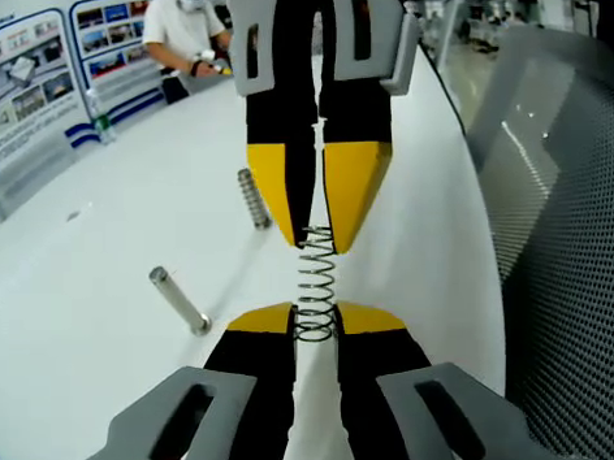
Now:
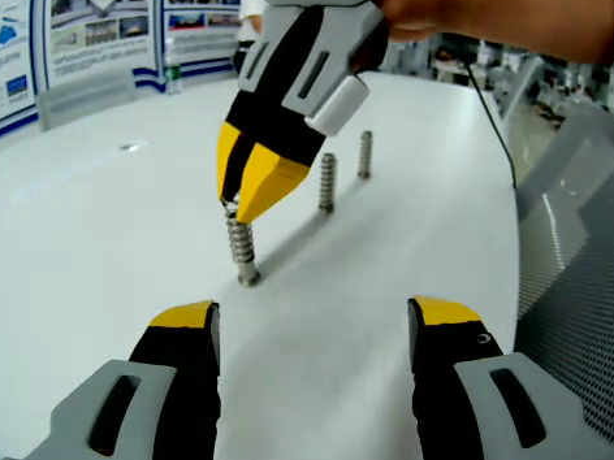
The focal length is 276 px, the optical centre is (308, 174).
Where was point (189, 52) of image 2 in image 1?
[117, 94]
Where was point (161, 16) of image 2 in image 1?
[82, 67]
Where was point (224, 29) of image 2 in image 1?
[145, 60]
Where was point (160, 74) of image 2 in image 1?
[95, 126]
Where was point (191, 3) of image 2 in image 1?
[107, 45]
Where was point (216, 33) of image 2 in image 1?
[138, 67]
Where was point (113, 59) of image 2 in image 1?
[48, 124]
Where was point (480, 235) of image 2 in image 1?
[437, 202]
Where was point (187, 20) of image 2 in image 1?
[108, 63]
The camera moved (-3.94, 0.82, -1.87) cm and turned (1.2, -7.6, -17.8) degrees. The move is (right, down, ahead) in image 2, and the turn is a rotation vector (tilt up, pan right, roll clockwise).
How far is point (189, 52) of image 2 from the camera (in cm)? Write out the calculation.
Same point in image 1: (117, 94)
Lens distortion: too large to triangulate
Depth by eye ≈ 207.0 cm
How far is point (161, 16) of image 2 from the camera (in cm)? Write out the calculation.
Same point in image 1: (82, 67)
Lens distortion: too large to triangulate
Depth by eye ≈ 172.7 cm
